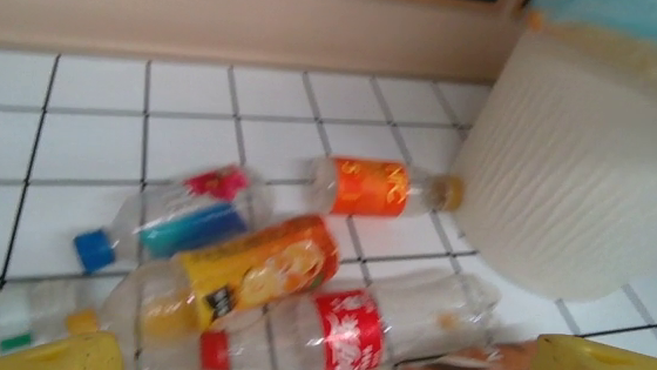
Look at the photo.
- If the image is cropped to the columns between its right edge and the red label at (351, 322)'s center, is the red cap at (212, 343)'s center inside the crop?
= no
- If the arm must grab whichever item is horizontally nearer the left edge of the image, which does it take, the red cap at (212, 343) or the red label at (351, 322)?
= the red cap
